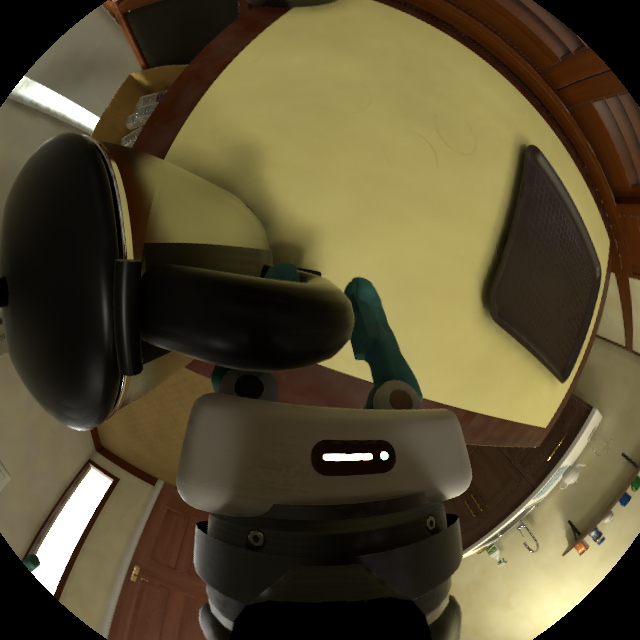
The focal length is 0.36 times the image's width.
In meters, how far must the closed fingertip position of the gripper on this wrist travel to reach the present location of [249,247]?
0.06

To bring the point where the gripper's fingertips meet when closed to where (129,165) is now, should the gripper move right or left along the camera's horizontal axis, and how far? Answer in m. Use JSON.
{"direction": "left", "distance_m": 0.059}

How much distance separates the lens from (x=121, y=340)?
1.59 inches

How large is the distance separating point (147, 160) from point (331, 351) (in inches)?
3.73

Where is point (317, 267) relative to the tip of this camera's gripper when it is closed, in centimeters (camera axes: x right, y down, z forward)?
(-0.3, -3.6, 10.9)

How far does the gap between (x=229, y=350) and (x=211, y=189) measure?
10.4cm

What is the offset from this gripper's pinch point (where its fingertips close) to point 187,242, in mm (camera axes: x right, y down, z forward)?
(-47, -10, -53)

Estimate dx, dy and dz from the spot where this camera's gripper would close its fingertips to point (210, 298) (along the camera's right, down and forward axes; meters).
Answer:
(-0.025, 0.012, -0.074)

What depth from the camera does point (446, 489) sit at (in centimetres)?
3.9

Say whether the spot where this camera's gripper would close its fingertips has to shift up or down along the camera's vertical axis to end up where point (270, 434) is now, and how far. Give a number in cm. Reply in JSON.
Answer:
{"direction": "down", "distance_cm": 4.0}

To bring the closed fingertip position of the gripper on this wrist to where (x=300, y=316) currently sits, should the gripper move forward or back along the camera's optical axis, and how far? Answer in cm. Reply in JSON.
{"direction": "back", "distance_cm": 6.7}

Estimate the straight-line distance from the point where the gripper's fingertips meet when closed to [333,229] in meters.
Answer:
0.13

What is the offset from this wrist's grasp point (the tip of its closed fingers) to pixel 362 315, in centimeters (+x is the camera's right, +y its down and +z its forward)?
(1.9, 1.5, -2.1)

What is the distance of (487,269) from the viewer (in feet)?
0.81

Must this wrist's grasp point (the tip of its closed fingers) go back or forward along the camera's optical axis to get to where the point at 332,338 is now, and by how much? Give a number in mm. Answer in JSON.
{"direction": "back", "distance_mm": 59}

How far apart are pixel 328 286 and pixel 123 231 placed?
0.06 metres

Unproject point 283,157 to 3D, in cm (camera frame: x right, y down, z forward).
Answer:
(-3.8, -16.8, 19.7)

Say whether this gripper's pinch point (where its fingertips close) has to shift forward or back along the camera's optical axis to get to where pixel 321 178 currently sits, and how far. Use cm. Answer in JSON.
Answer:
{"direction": "forward", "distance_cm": 8.5}

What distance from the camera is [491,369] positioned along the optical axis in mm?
291

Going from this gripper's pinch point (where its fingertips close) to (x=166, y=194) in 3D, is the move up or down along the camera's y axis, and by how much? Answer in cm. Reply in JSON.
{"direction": "up", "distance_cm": 2.6}
